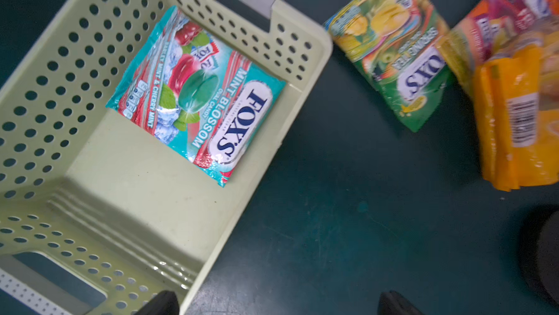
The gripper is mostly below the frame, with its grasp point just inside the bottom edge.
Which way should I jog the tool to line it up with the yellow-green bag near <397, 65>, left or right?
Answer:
right
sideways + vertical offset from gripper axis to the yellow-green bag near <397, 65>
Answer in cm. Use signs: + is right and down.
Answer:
(14.6, -9.4)
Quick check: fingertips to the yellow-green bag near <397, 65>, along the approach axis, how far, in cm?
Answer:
22.8
